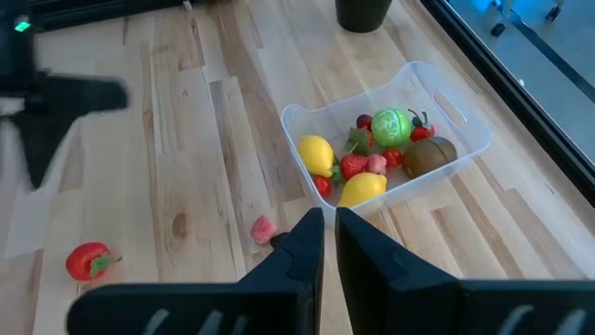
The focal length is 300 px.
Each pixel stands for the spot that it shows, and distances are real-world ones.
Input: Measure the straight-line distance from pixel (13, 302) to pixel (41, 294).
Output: I'd say 2.7 cm.
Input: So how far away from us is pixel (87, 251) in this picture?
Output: Looks like 31.7 cm.
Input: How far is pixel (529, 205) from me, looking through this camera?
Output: Depth: 35.6 cm.
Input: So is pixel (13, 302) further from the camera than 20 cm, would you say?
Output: yes
